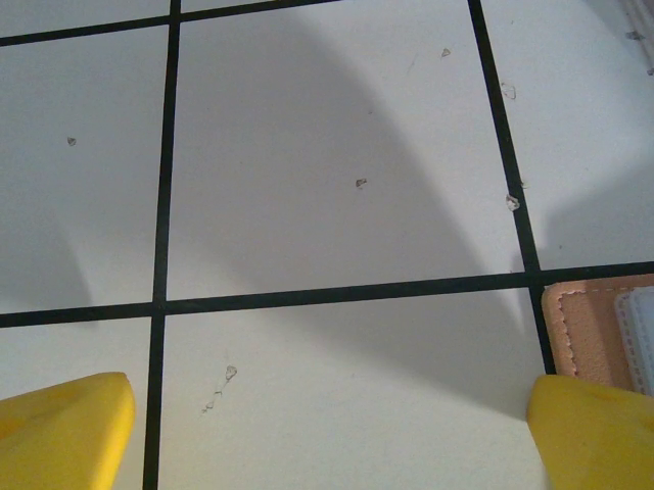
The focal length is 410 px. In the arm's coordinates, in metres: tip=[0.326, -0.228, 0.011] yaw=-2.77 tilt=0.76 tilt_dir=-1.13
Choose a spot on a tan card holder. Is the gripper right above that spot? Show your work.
Tan card holder: pixel (577, 306)
Where the gripper would land: (332, 392)
Error right in the picture ≈ 0.060 m
Error up in the picture ≈ 0.019 m
Picture right, in the arm's axes = (cos(yaw), sin(yaw)) = (cos(-2.77), sin(-2.77)) = (-0.932, -0.363)
Picture up, in the arm's axes = (-sin(yaw), cos(yaw)) = (0.363, -0.932)
Move = error right · picture right + error up · picture up = 0.060 · (-0.932, -0.363) + 0.019 · (0.363, -0.932) = (-0.049, -0.039) m
Target = tip + move = (0.326, -0.228) + (-0.049, -0.039) = (0.277, -0.267) m
Length of the move = √((-0.049)² + (-0.039)²) = 0.063 m
Lined up (within 0.02 m)? 0.063 ≥ 0.02, so no
